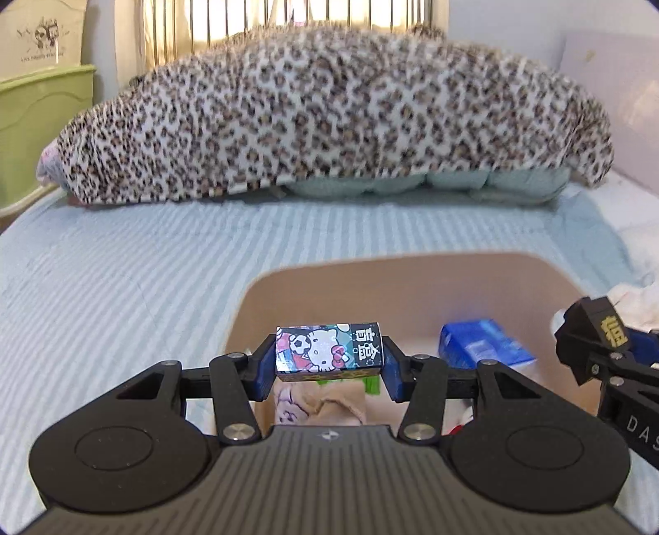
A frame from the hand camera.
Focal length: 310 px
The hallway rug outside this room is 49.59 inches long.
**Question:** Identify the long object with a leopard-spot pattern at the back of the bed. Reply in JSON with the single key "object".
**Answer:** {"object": "pillow or folded bedding"}

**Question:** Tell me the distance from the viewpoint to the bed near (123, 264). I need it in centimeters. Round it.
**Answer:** 43 cm.

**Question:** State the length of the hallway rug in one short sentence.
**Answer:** The hallway rug is 49.59 inches long.

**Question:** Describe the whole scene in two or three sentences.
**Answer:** A black gripper reaches over a bed with a light blue striped cover, holding a small, colourful cartoon box above a beige bin with several items inside. A long leopard-print pillow or bundle lies across the far side of the bed. Behind it are a bright barred window and, on the left, a light green container.

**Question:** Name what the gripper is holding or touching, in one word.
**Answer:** Box

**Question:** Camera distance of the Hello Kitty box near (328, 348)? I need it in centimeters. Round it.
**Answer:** Its depth is about 13 cm.

